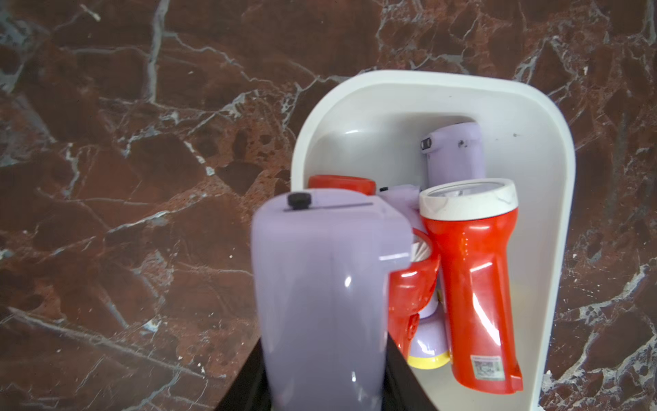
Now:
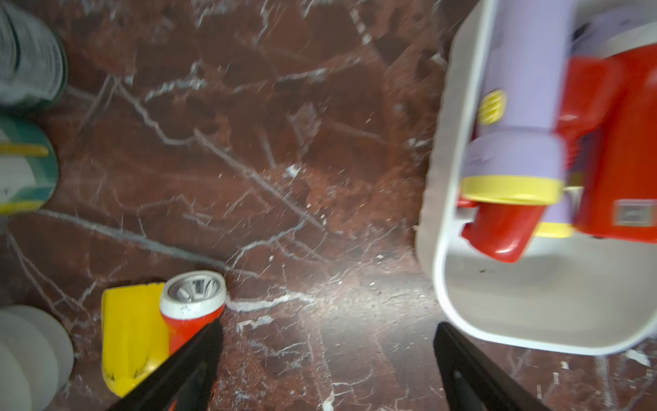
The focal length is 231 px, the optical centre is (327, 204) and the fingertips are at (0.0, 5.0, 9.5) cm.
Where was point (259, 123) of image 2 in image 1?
[95, 284]
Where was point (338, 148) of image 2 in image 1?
[201, 292]
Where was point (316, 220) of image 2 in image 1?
[192, 370]
